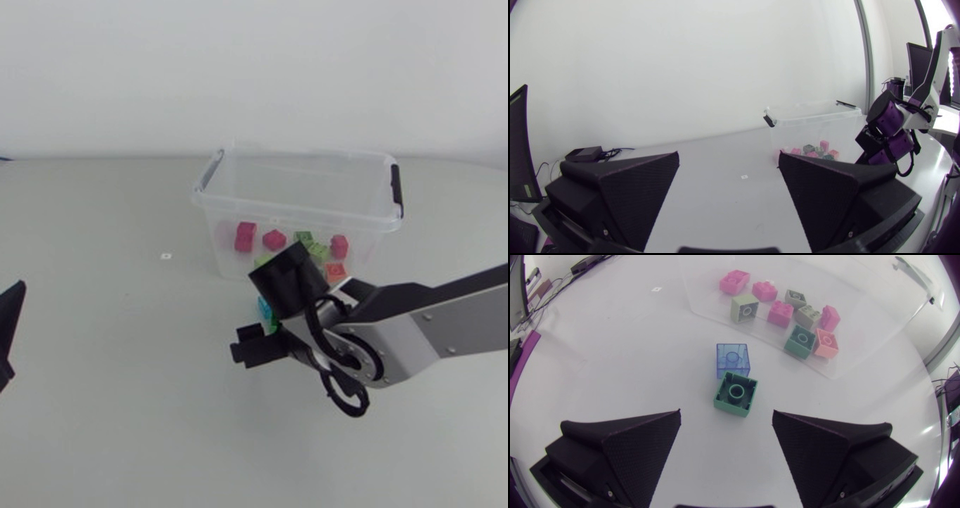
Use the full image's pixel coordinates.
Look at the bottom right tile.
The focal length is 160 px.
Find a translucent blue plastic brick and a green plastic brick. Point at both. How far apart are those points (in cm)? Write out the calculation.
Translucent blue plastic brick: at (735, 361), depth ≈ 15.4 cm
Green plastic brick: at (736, 396), depth ≈ 14.6 cm
Gap in the image plane ≈ 3.3 cm
Depth gap = 15.4 - 14.6 = 0.8 cm
Distance = sqrt(gap in the image plane^2 + depth gap^2) = sqrt(3.3^2 + 0.8^2) = 3.4 cm
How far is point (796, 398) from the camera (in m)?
0.161
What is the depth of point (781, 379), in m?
0.172
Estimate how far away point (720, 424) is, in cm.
14.4
